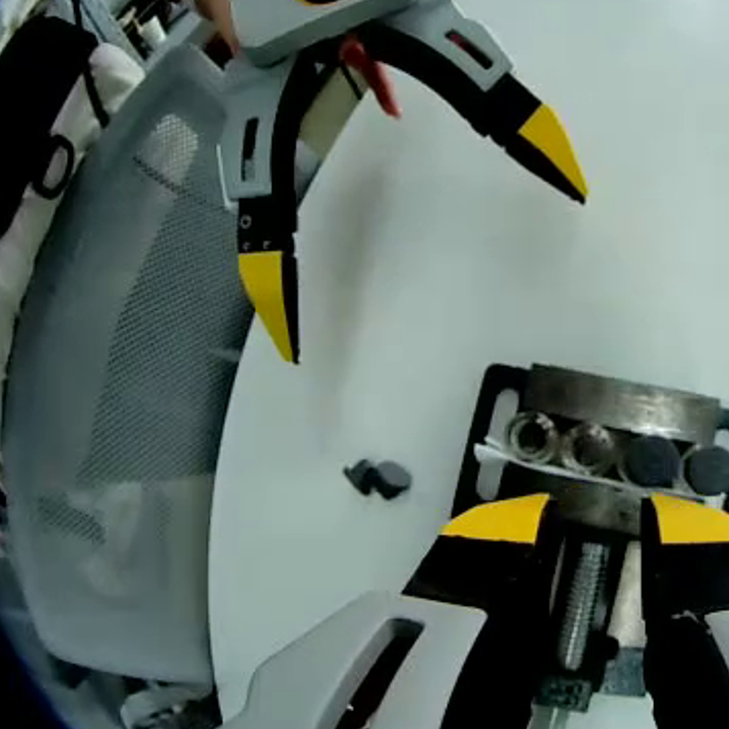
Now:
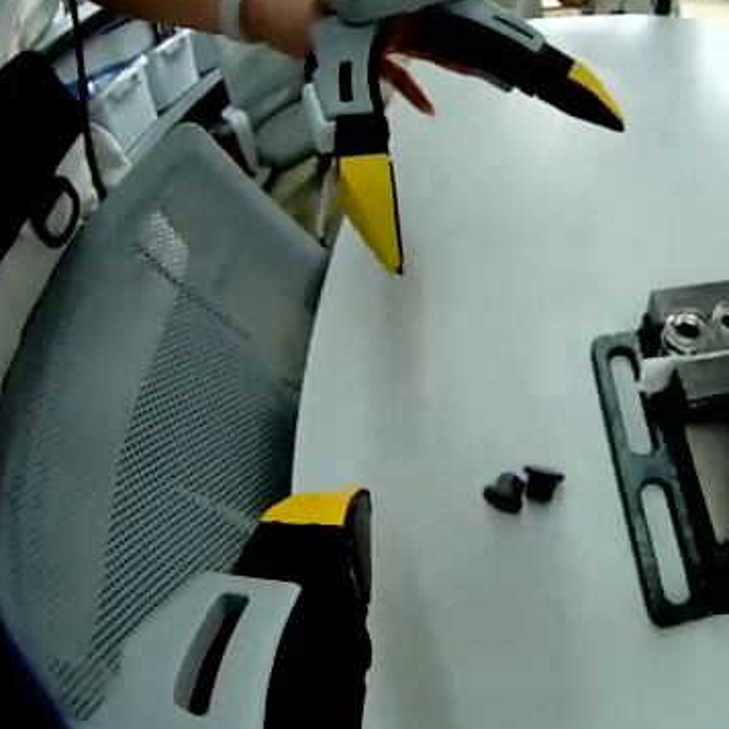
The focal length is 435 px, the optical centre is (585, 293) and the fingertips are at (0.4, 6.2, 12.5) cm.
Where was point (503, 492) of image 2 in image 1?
[357, 476]
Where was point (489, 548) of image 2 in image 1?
[334, 517]
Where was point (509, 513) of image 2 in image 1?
[360, 493]
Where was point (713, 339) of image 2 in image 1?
[556, 460]
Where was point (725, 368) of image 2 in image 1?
[556, 490]
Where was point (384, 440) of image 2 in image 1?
[297, 391]
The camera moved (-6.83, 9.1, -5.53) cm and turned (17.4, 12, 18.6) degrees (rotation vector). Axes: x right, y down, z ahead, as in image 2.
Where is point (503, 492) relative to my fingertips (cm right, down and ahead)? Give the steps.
Match in image 1: (357, 476)
Lens distortion: too large to triangulate
Depth ≈ 17.3 cm
Right of the camera ≈ -3.6 cm
Down from the camera ≈ 8.7 cm
From the fingertips = (right, down, depth) − fingertips = (-3.6, 8.7, 17.3) − (0.4, 6.2, 12.5) = (-4.0, 2.5, 4.8) cm
Between the fingers? no
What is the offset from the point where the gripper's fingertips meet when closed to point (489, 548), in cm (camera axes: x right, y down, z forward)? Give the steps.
Match in image 1: (334, 517)
Lens distortion: too large to triangulate
Depth ≈ 17.0 cm
Right of the camera ≈ -4.4 cm
Down from the camera ≈ 11.6 cm
From the fingertips = (right, down, depth) − fingertips = (-4.4, 11.6, 17.0) − (0.4, 6.2, 12.5) = (-4.8, 5.4, 4.5) cm
Between the fingers? no
